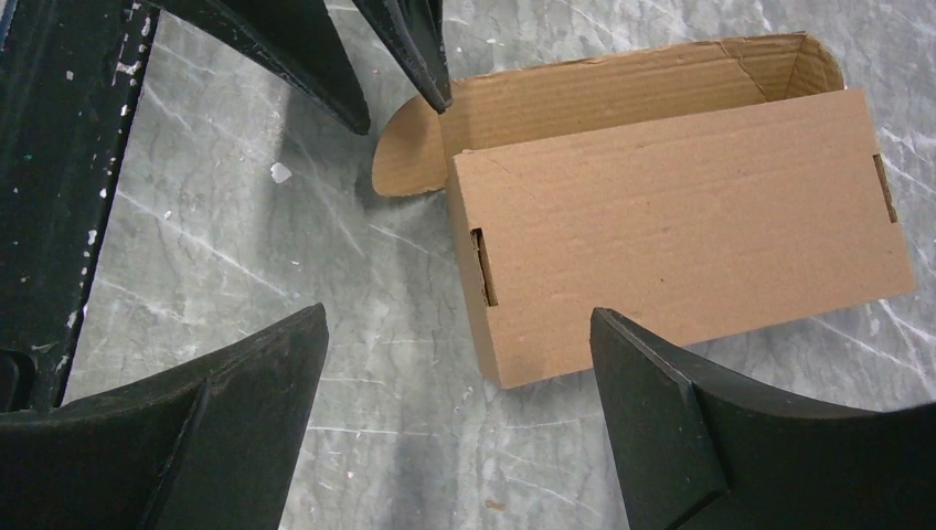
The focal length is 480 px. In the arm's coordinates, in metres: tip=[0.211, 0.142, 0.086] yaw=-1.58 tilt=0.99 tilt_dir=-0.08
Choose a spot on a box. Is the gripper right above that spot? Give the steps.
Box: pixel (674, 221)
Spot straight below the gripper: (448, 321)
Error right in the picture ~ 0.089 m
Error up in the picture ~ 0.040 m
Picture right, in the arm's axes = (cos(yaw), sin(yaw)) = (cos(-1.58), sin(-1.58)) = (-0.009, -1.000)
Picture up, in the arm's axes = (-sin(yaw), cos(yaw)) = (1.000, -0.009)
Move = error right * picture right + error up * picture up = 0.089 * (-0.009, -1.000) + 0.040 * (1.000, -0.009) = (0.039, -0.089) m
Goal = tip + move = (0.211, 0.142) + (0.039, -0.089) = (0.250, 0.053) m
Distance to move = sqrt(0.039**2 + (-0.089)**2) = 0.097 m
Lined up (within 0.02 m)? 0.097 >= 0.02, so no
